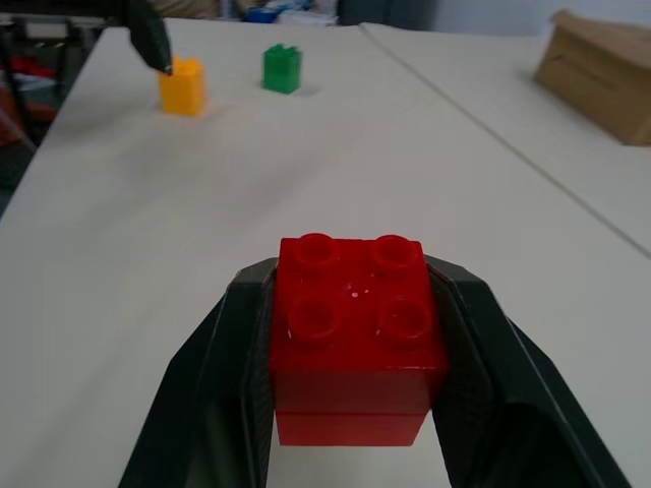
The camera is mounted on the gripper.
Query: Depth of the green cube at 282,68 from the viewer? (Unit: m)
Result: 0.410 m
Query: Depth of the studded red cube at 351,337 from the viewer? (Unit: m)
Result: 0.072 m
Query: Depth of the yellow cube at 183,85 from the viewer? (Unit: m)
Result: 0.335 m
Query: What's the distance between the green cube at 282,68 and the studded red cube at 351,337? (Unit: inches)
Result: 15.5 in
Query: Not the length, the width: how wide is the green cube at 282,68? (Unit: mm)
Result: 41 mm
